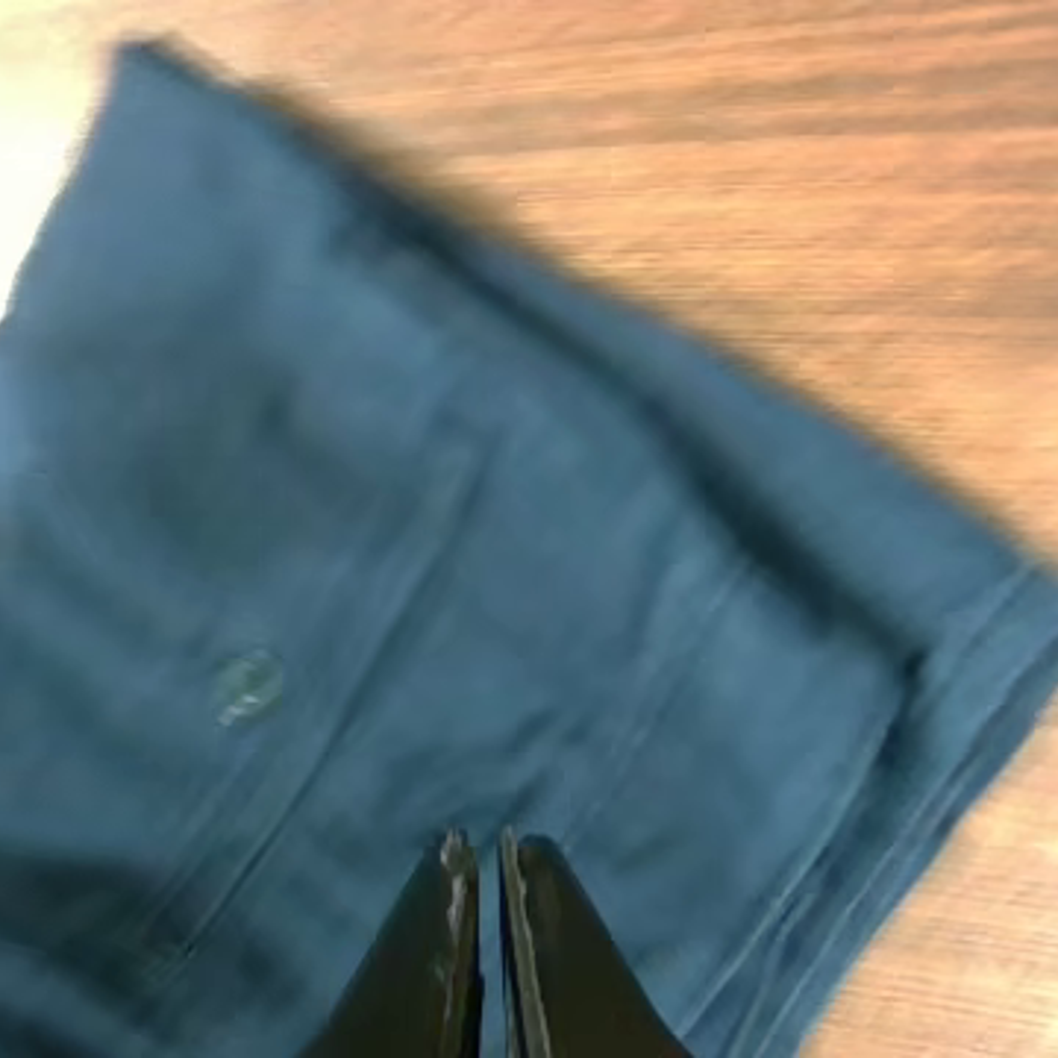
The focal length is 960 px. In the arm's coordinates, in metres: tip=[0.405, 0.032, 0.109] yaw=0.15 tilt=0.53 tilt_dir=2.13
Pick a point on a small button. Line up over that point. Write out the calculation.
Small button: pixel (254, 671)
Where the gripper would land: (628, 722)
Error right in the picture ~ -0.085 m
Error up in the picture ~ 0.008 m
Picture right, in the arm's axes = (cos(yaw), sin(yaw)) = (cos(0.15), sin(0.15)) = (0.989, 0.149)
Picture up, in the arm's axes = (-sin(yaw), cos(yaw)) = (-0.149, 0.989)
Move = error right * picture right + error up * picture up = -0.085 * (0.989, 0.149) + 0.008 * (-0.149, 0.989) = (-0.085, -0.005) m
Goal = tip + move = (0.405, 0.032) + (-0.085, -0.005) = (0.320, 0.027) m
Length of the move = sqrt((-0.085)**2 + (-0.005)**2) = 0.085 m
Lined up already (within 0.02 m)? 0.085 >= 0.02, so no
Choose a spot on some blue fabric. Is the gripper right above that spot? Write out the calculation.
Blue fabric: pixel (351, 559)
Where the gripper would land: (628, 722)
Error right in the picture ~ -0.062 m
Error up in the picture ~ 0.034 m
Picture right, in the arm's axes = (cos(yaw), sin(yaw)) = (cos(0.15), sin(0.15)) = (0.989, 0.149)
Picture up, in the arm's axes = (-sin(yaw), cos(yaw)) = (-0.149, 0.989)
Move = error right * picture right + error up * picture up = -0.062 * (0.989, 0.149) + 0.034 * (-0.149, 0.989) = (-0.066, 0.024) m
Goal = tip + move = (0.405, 0.032) + (-0.066, 0.024) = (0.339, 0.056) m
Length of the move = sqrt((-0.066)**2 + 0.024**2) = 0.070 m
Lined up (within 0.02 m)? 0.070 >= 0.02, so no
